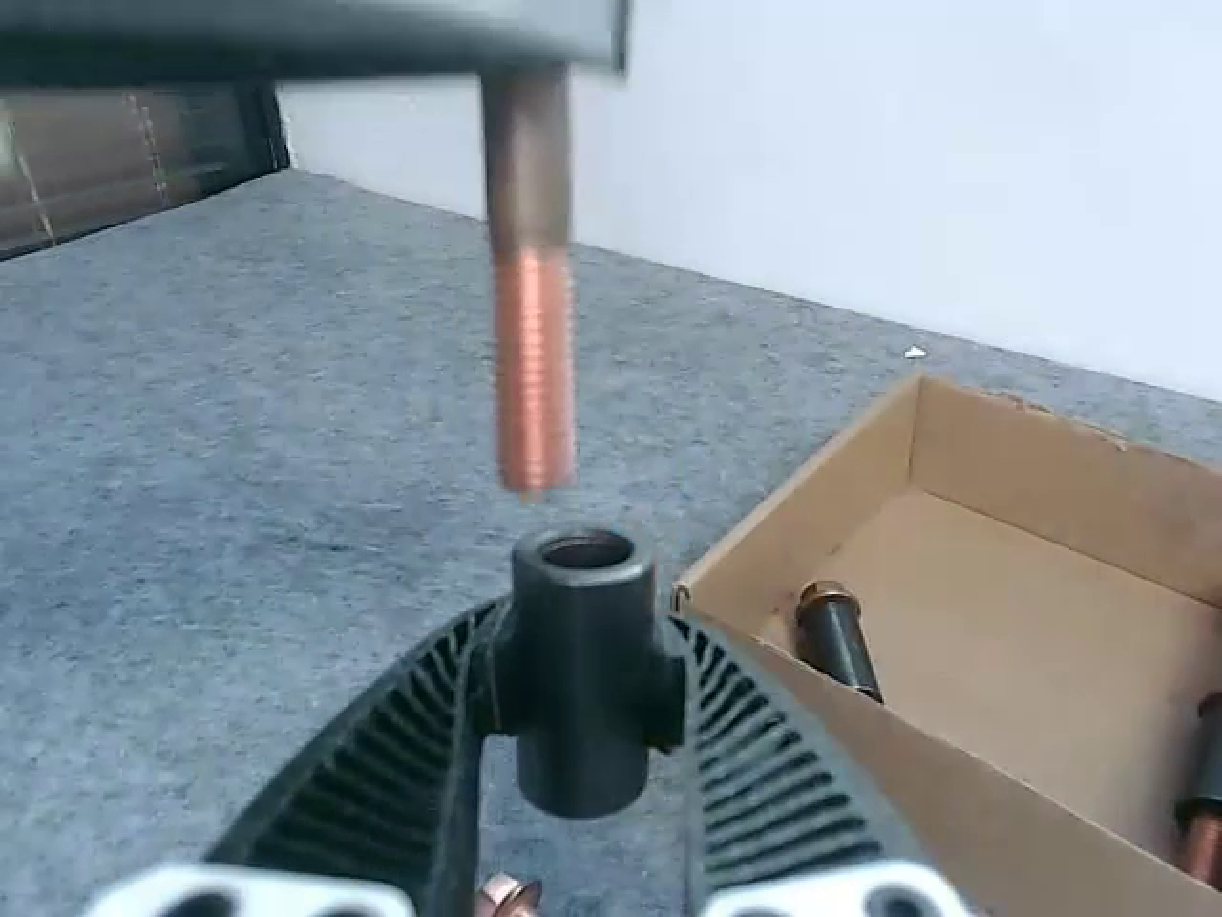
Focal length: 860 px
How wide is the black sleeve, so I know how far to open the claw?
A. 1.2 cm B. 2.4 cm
B
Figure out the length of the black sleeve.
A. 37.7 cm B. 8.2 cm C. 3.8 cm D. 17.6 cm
C
